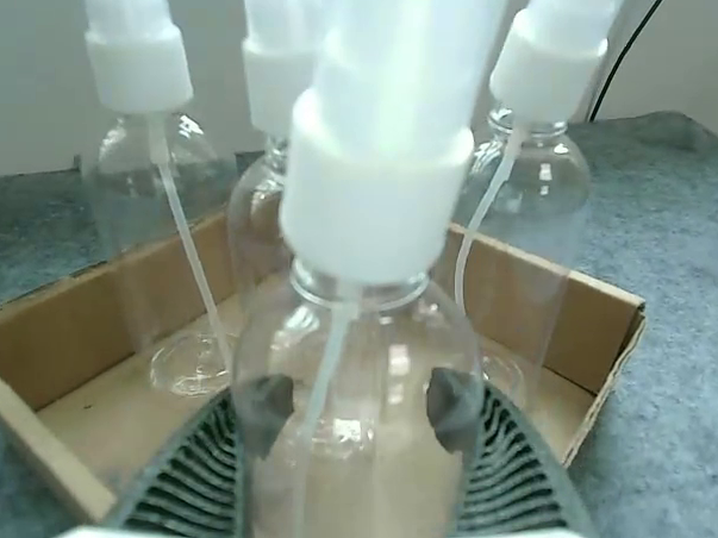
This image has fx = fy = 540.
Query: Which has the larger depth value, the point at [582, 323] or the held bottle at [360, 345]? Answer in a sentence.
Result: From the camera's viewpoint, the farther of the point at [582, 323] and the held bottle at [360, 345] is the point at [582, 323].
